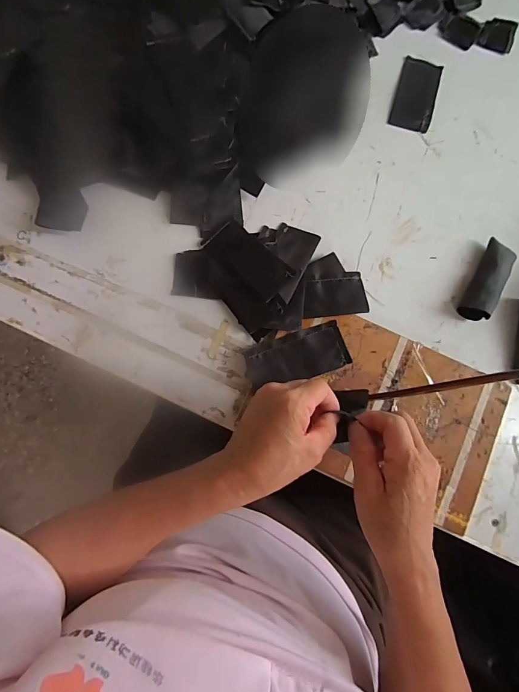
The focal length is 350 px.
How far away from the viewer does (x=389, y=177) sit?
46.8 cm

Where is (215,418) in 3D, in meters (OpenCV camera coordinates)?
(-0.052, 0.083, 0.399)

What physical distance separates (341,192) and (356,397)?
268 millimetres

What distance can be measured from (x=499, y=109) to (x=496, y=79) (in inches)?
2.13

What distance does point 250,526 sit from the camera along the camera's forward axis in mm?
354

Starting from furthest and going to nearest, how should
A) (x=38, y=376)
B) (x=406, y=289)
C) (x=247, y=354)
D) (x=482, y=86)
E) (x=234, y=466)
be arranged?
(x=38, y=376) → (x=482, y=86) → (x=406, y=289) → (x=247, y=354) → (x=234, y=466)

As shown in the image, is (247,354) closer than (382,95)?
Yes

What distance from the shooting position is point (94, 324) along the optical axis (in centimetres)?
41.2

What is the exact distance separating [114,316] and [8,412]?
0.99 m

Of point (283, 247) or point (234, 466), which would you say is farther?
point (283, 247)

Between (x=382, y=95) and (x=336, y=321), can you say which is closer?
(x=336, y=321)

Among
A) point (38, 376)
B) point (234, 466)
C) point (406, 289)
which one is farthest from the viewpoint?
point (38, 376)

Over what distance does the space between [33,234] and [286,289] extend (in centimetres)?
32.4

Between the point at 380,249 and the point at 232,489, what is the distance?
34.5cm

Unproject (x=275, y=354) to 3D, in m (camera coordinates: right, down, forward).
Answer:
(0.017, 0.009, 0.403)

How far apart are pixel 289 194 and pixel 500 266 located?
0.891 feet

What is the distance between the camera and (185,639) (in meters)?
0.21

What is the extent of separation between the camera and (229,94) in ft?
1.31

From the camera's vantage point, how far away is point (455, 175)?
0.48 metres

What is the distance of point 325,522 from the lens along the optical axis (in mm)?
425

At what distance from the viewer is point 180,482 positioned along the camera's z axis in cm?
27.2

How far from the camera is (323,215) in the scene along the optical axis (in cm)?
45.3

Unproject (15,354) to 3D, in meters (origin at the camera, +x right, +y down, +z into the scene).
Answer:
(-0.839, 0.027, 1.155)
